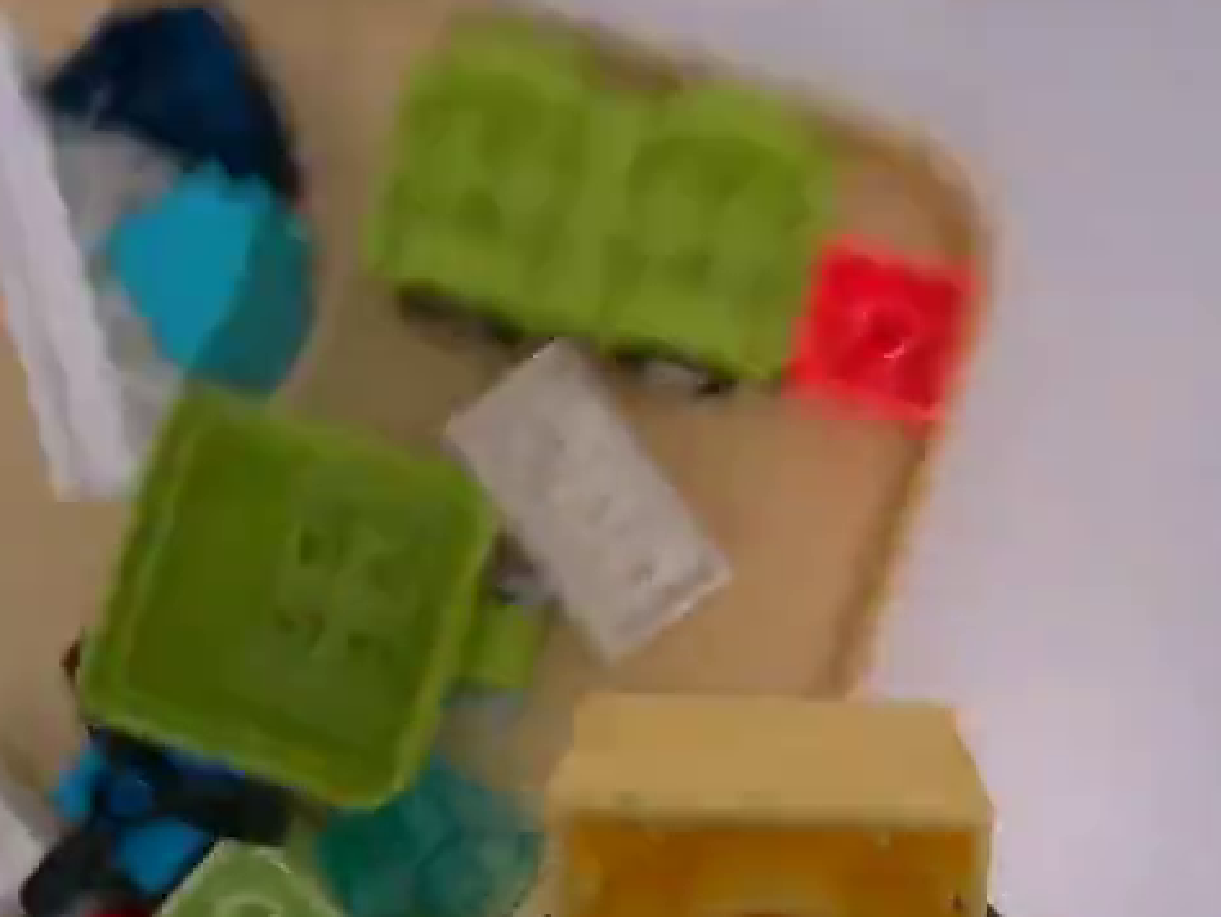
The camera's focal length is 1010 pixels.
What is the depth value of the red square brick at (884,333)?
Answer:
21.0 cm
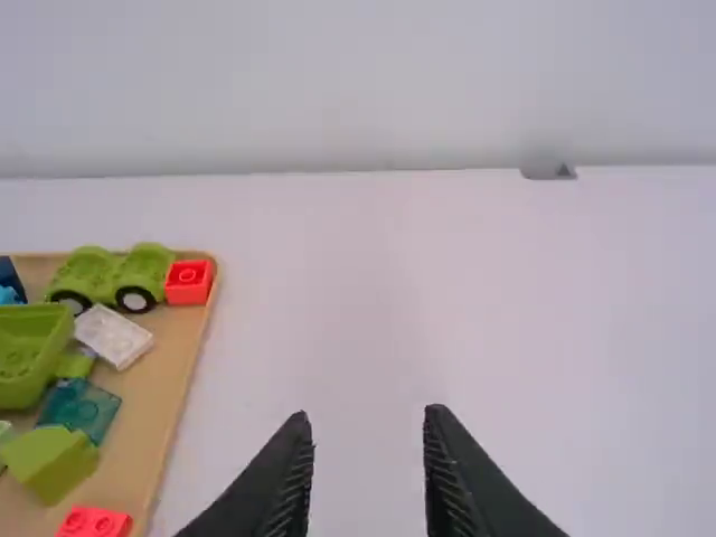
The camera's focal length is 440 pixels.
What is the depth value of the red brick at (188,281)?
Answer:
35.4 cm
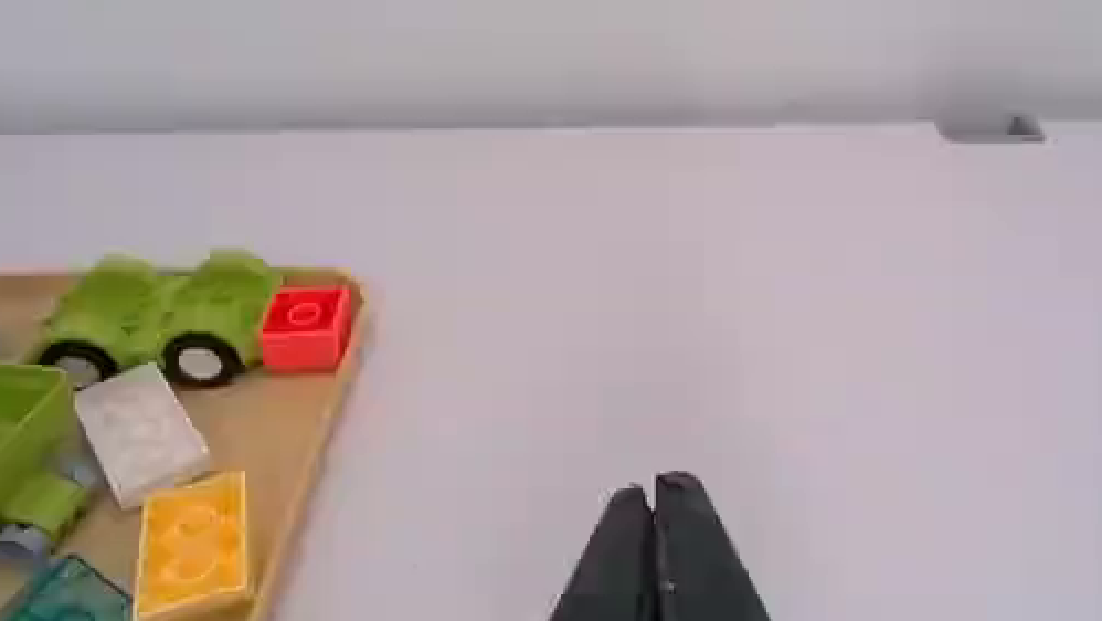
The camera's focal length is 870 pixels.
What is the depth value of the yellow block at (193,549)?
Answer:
27.1 cm
